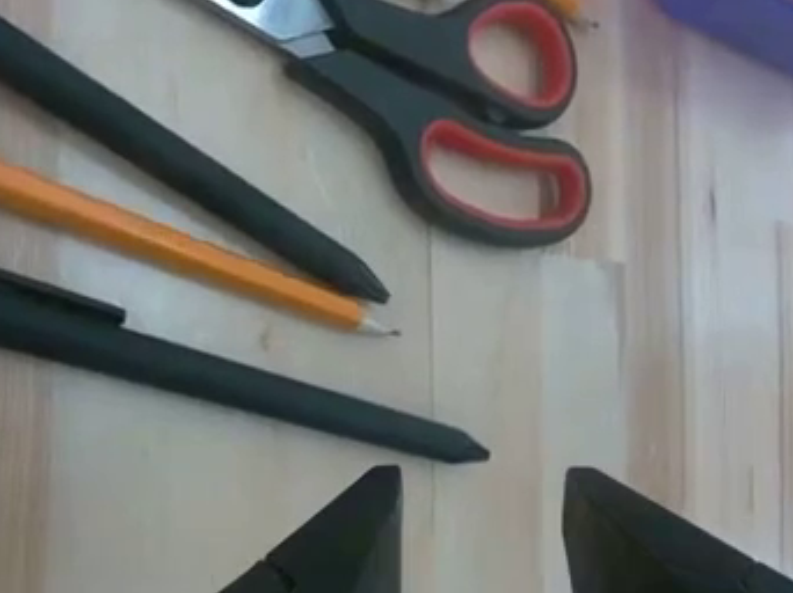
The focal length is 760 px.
How much should the hand move in the plane at right angles to the fingers to point right at the scissors at (x=437, y=105) in centimeters? Use signs: + is right and down.

(-0.6, -5.1)

How far are the tips of the gripper jaws from the slim black pen at (x=172, y=362) in centimeters?

7.7

What's the left-right and up-down distance between where the gripper is pointing and the orange pencil at (x=19, y=177) in centimeters? Use signs: + is right and down.

(-8.3, -4.0)

Report the depth value at the orange pencil at (x=19, y=177). (in centimeters)

13.7

